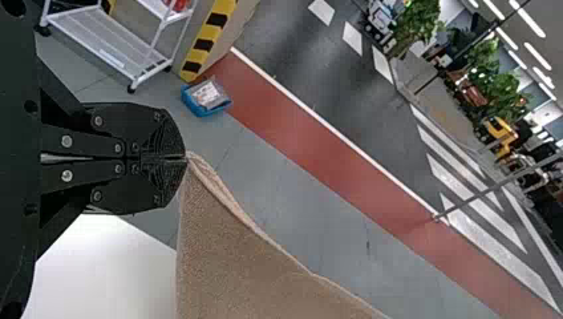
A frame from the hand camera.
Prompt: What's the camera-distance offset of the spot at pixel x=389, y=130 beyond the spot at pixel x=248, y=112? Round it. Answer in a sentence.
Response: It's 1.8 m deeper.

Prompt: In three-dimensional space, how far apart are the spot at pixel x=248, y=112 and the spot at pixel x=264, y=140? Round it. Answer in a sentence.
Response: It comes to 0.3 m.

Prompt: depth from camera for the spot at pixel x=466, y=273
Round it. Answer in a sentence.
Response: It's 2.8 m away.

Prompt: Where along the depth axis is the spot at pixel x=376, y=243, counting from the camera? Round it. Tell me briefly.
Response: Somewhere near 2.2 m.

